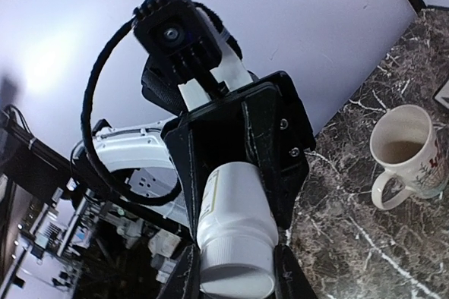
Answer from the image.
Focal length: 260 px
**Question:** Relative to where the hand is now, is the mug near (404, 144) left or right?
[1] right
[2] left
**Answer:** [1]

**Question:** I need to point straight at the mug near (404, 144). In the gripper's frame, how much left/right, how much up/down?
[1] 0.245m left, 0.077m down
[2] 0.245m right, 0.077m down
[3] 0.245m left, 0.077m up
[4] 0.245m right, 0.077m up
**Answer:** [2]

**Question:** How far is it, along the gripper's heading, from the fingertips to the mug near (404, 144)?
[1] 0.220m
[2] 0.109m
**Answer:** [1]

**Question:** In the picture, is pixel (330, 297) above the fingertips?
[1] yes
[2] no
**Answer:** [2]

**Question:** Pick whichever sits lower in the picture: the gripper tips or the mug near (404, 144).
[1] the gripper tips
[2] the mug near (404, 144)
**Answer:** [1]

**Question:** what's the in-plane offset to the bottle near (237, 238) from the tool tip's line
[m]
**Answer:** 0.000m right, 0.015m up

